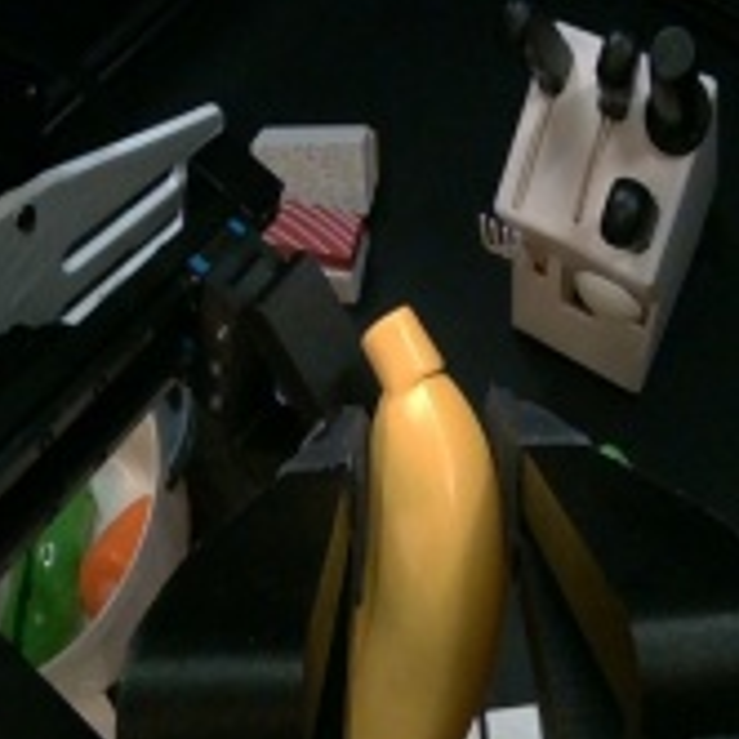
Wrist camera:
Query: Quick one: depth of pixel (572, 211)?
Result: I'd say 0.277 m.
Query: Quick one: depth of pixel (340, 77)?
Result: I'd say 0.484 m.
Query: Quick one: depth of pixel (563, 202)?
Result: I'd say 0.279 m.
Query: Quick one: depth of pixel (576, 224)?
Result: I'd say 0.277 m.
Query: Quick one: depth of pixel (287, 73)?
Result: I'd say 0.495 m.
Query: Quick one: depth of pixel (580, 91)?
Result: I'd say 0.274 m.
